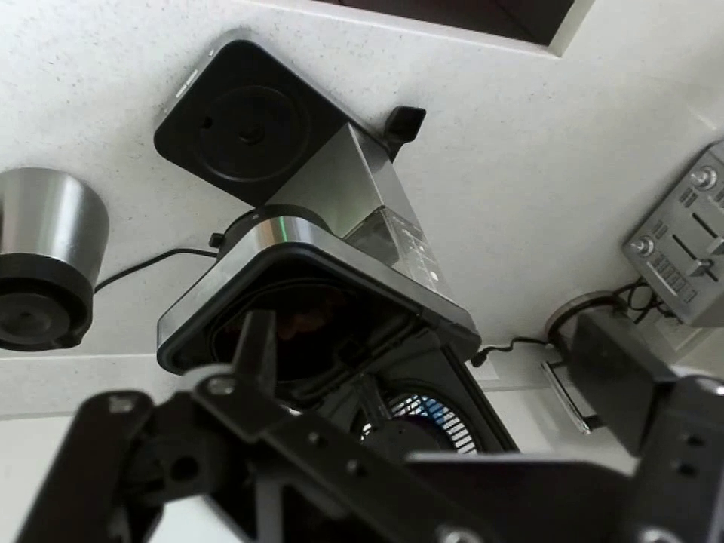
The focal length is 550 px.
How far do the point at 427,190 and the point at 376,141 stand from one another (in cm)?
15.5

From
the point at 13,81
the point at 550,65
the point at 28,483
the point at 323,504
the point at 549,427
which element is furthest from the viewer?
the point at 549,427

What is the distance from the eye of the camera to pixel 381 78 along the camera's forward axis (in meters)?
0.668

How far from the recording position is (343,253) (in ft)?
1.318

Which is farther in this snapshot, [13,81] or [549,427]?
[549,427]

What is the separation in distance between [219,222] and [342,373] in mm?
365

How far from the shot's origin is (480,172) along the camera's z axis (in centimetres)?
82.8

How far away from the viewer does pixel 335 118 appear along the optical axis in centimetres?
64.8

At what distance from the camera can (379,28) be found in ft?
2.035

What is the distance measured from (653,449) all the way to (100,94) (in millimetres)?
632

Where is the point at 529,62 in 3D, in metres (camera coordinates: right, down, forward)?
(0.206, -0.260, 0.707)

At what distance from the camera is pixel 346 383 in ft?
1.629

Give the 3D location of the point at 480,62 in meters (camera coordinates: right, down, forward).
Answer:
(0.143, -0.255, 0.688)

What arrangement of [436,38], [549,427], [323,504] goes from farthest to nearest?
[549,427] > [436,38] > [323,504]

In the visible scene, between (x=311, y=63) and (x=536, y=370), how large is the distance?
86.2 centimetres

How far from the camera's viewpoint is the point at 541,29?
2.459ft

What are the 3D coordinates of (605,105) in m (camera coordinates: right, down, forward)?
(0.335, -0.230, 0.795)

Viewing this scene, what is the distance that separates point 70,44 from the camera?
1.763 ft

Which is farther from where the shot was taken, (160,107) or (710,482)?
(160,107)

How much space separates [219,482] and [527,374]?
1.176 meters

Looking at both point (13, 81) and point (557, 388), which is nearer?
point (13, 81)

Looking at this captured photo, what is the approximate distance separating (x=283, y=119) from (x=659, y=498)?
0.603 meters

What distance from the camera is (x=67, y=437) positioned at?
0.095 m
